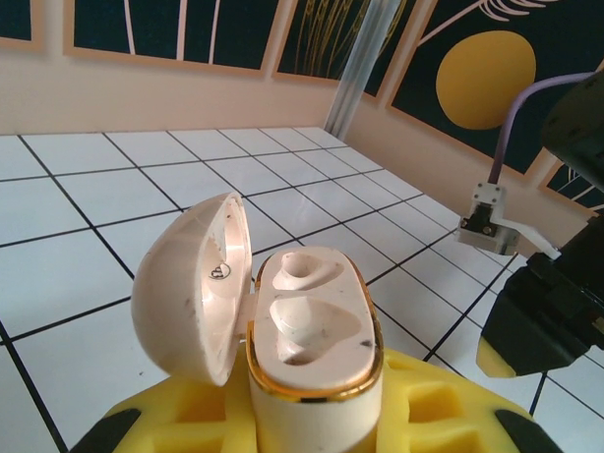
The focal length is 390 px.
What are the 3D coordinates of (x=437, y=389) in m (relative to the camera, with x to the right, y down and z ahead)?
(0.024, 0.030, 0.070)

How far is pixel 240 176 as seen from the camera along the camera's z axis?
57.3 centimetres

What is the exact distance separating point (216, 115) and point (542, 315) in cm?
57.6

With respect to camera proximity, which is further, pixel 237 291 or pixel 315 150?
pixel 315 150

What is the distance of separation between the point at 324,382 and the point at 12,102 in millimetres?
543

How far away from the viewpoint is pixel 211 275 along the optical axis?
0.078 m

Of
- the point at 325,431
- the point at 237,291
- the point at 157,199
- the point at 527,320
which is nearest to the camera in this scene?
the point at 325,431

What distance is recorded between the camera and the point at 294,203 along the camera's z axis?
558 millimetres

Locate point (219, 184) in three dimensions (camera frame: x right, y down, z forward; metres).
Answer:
(-0.112, -0.058, 0.533)

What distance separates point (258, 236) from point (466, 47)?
0.578 metres

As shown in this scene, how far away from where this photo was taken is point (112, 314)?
1.002 feet

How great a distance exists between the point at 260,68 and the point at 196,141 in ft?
0.598

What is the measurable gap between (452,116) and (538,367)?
621 mm

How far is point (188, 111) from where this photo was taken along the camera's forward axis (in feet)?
2.061

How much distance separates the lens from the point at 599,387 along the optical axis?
43.7 cm

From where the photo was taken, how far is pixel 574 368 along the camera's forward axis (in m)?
0.449

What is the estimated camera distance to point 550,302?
248 mm

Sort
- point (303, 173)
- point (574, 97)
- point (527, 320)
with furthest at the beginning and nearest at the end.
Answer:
point (303, 173) → point (527, 320) → point (574, 97)

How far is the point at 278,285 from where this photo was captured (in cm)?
8.3

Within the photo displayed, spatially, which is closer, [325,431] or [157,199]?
[325,431]

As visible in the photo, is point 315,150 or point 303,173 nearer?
point 303,173

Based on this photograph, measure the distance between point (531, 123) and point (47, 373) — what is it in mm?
780

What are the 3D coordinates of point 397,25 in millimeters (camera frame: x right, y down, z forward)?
(200, -422, 807)
